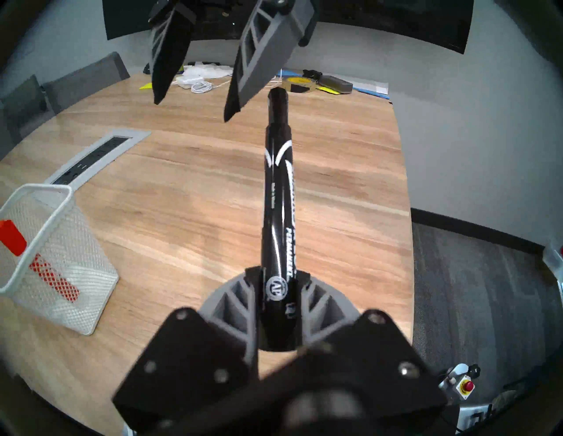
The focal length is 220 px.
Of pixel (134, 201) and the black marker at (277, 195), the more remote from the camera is pixel (134, 201).
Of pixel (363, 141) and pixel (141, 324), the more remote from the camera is pixel (363, 141).
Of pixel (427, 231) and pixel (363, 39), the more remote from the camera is pixel (427, 231).
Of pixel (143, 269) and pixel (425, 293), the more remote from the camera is pixel (425, 293).
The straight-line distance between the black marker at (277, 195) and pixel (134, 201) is 26.0 centimeters.
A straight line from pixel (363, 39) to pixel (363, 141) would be 66.7 centimeters long.
